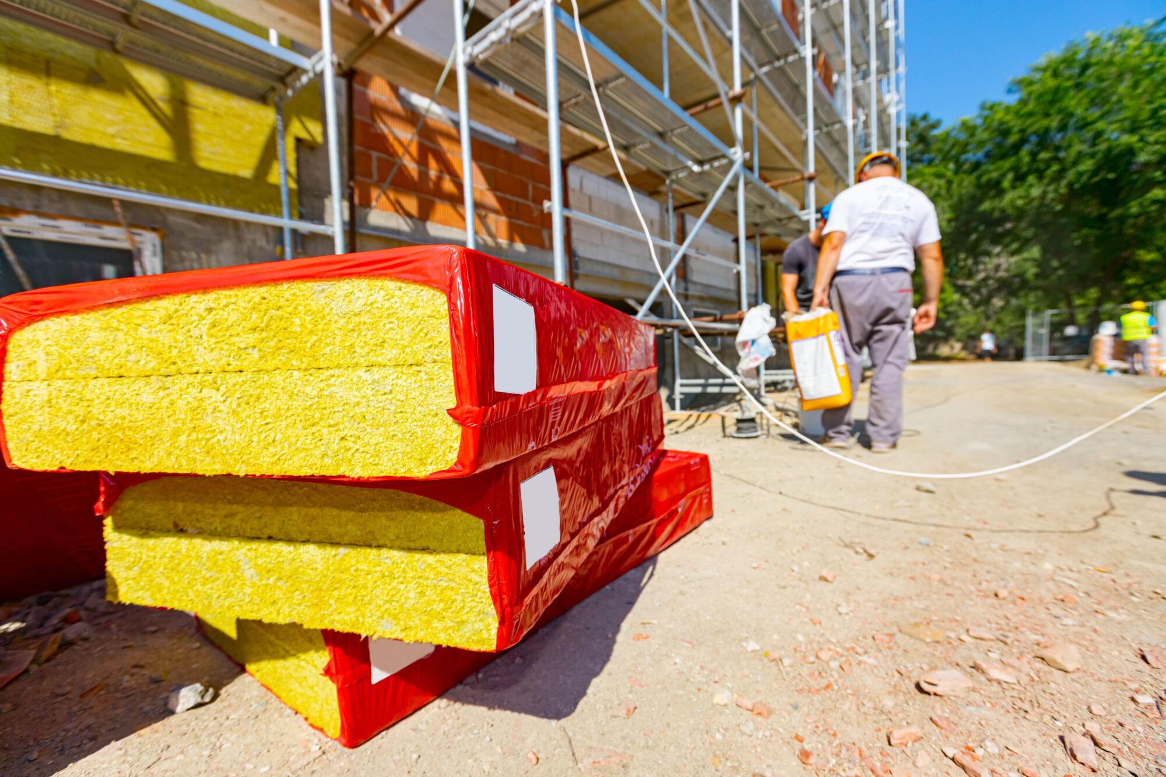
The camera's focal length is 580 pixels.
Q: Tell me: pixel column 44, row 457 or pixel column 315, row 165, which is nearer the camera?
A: pixel column 44, row 457
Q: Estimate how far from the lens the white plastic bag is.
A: about 3.30m
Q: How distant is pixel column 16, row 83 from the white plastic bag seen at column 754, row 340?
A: about 3.41m
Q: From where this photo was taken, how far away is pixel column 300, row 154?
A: about 2.94m
